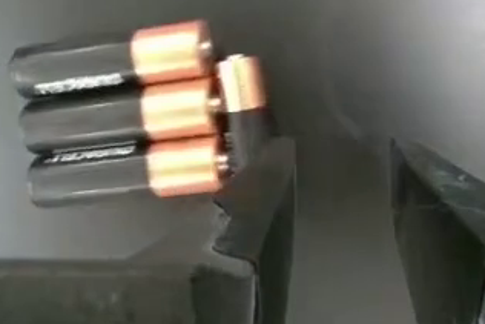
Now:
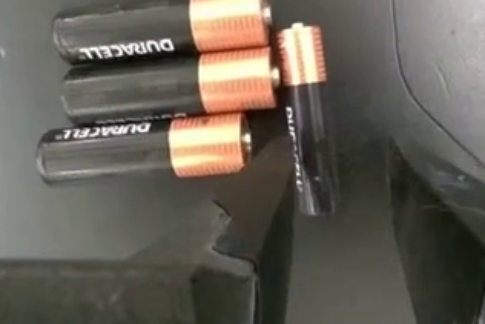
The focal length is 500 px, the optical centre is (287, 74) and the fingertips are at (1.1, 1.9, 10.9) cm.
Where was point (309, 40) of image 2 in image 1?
[245, 70]
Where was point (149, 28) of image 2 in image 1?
[98, 64]
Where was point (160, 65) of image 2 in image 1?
[110, 97]
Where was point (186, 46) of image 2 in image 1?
[131, 80]
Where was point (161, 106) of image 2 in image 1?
[115, 135]
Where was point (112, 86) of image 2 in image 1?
[67, 118]
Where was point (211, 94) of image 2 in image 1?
[155, 123]
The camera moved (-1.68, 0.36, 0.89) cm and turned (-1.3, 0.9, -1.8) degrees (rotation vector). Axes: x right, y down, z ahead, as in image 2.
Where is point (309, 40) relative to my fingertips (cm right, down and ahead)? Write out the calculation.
In image 1: (245, 70)
Lens distortion: small
Corrected for the turn = (245, 70) rotated by (1.3, -0.9, 1.8) degrees = (237, 57)
Parallax in x = 237 - 309 = -72 px
Pixels from centre = 237 - 287 = -50 px
Depth = (focal length * move right - pixels from centre * move ahead) / parallax = (500 * (-1.68) - (-50) * 0.89) / (-72) = (-840 - (-44.5)) / (-72) = -795.5 / (-72) = 11.0 cm
Right of the camera = (x - centre x) * depth / focal length = (309 - 287) * 11.0 / 500 = 0.5 cm
Down from the camera = (y - centre y) * depth / focal length = (40 - 74) * 11.0 / 500 = -0.7 cm
From the fingertips = (right, down, depth) - fingertips = (0.5, -0.7, 11.0) - (1.1, 1.9, 10.9) = (-0.6, -2.6, 0.1) cm
Is that point where the fingertips would close? no
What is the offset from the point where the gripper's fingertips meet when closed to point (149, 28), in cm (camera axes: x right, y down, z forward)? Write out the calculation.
In image 1: (98, 64)
Lens distortion: small
Corrected for the turn = (98, 64) rotated by (1.3, -0.9, 1.8) degrees = (89, 46)
Parallax in x = 89 - 149 = -60 px
Pixels from centre = 89 - 287 = -198 px
Depth = (focal length * move right - pixels from centre * move ahead) / parallax = (500 * (-1.68) - (-198) * 0.89) / (-60) = (-840 - (-176.22)) / (-60) = -663.78 / (-60) = 11.1 cm
Right of the camera = (x - centre x) * depth / focal length = (149 - 287) * 11.1 / 500 = -3.1 cm
Down from the camera = (y - centre y) * depth / focal length = (28 - 74) * 11.1 / 500 = -1.0 cm
From the fingertips = (right, down, depth) - fingertips = (-3.1, -1.0, 11.1) - (1.1, 1.9, 10.9) = (-4.2, -2.9, 0.2) cm
Is that point where the fingertips would close? no
